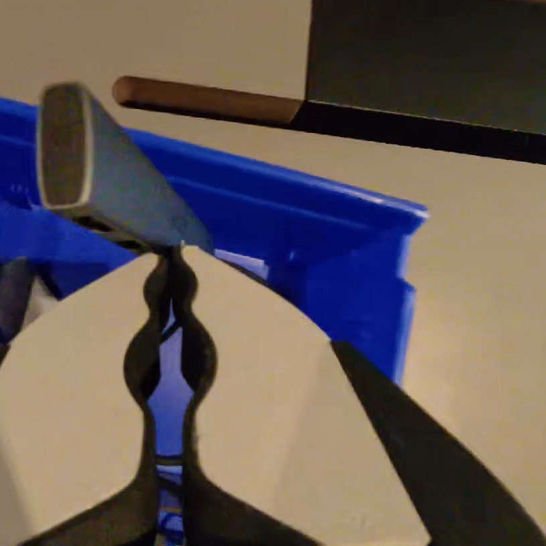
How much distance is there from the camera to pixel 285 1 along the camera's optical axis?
0.36m

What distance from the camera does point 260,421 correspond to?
0.08 m

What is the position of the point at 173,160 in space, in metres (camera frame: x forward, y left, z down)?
(0.223, 0.044, -0.046)

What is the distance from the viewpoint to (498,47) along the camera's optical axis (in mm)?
393

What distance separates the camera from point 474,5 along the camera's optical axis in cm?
39.4

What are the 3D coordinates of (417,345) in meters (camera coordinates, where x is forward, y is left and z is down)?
(0.342, -0.081, 0.046)

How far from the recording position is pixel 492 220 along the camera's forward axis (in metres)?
0.37

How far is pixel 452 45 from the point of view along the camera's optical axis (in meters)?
0.38

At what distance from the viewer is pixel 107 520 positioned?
63mm

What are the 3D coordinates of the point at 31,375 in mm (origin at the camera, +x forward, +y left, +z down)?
(82, 40, 17)

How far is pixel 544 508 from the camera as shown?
346 mm

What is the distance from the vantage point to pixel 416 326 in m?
0.34
